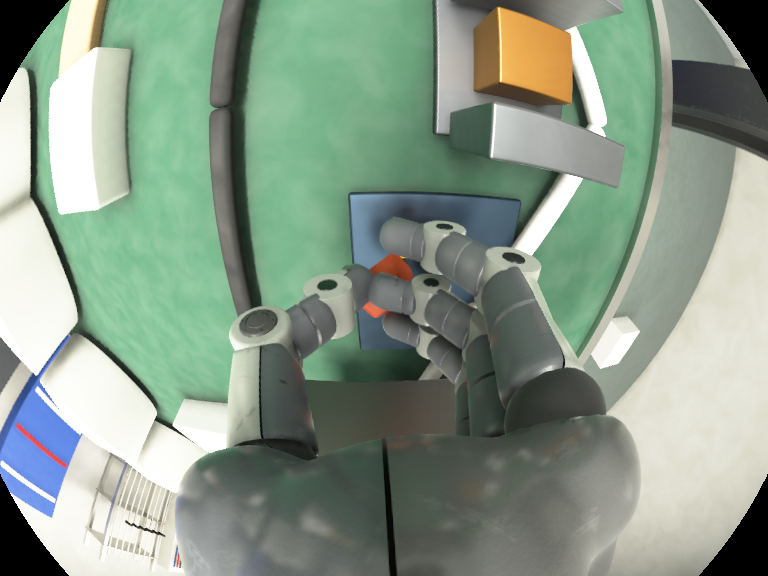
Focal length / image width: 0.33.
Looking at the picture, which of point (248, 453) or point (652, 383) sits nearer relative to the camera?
point (248, 453)

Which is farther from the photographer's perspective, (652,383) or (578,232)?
(652,383)

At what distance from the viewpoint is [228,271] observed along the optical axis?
8.59 inches

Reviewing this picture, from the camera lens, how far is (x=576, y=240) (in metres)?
0.235

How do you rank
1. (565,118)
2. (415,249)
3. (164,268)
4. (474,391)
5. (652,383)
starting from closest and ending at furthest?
(474,391)
(415,249)
(565,118)
(164,268)
(652,383)

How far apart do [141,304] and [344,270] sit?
15.26 inches

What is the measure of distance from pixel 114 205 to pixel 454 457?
41.6 centimetres

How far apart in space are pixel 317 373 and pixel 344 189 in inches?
10.19

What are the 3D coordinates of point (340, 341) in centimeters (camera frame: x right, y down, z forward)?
(-5.4, 6.6, 31.2)

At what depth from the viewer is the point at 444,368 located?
13.5cm

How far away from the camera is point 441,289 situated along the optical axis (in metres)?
0.128

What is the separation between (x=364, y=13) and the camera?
0.394ft

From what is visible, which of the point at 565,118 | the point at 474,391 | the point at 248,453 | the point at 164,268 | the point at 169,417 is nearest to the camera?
the point at 248,453

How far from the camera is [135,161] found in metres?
0.166

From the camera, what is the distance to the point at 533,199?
21.2 centimetres

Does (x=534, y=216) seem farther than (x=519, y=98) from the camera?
Yes

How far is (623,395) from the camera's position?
220.9cm

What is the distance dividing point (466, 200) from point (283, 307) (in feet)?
0.737

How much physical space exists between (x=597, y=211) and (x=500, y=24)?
0.227 meters

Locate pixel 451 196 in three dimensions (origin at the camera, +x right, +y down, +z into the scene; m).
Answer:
(0.058, -0.079, 0.206)

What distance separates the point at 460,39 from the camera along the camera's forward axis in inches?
4.93

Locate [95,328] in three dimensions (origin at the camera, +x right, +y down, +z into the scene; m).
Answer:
(-0.675, 0.095, 0.319)

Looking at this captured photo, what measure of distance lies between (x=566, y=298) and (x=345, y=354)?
0.304 metres
